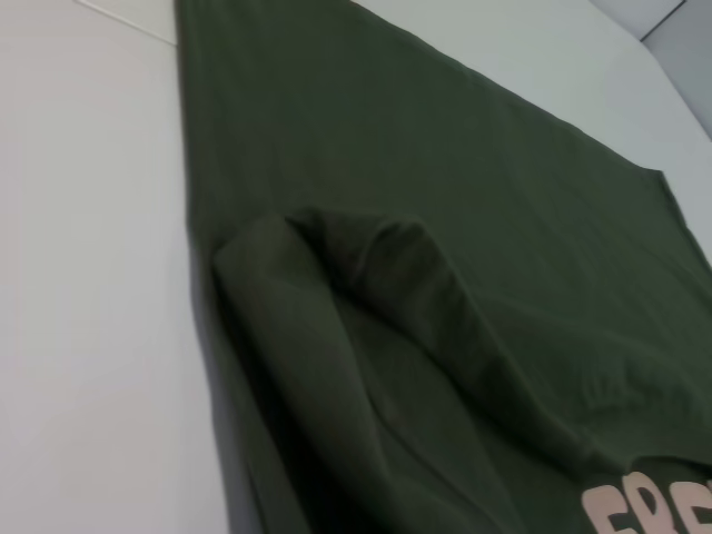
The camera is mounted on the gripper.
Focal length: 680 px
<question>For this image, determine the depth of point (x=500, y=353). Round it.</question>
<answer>Approximately 29 cm.</answer>
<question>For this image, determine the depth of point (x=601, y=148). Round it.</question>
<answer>Approximately 61 cm.</answer>
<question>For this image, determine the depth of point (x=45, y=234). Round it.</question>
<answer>Approximately 21 cm.</answer>
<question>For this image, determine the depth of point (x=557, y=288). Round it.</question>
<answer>Approximately 40 cm.</answer>
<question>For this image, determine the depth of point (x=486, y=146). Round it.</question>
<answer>Approximately 46 cm.</answer>
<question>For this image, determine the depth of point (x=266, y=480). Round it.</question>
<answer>Approximately 20 cm.</answer>
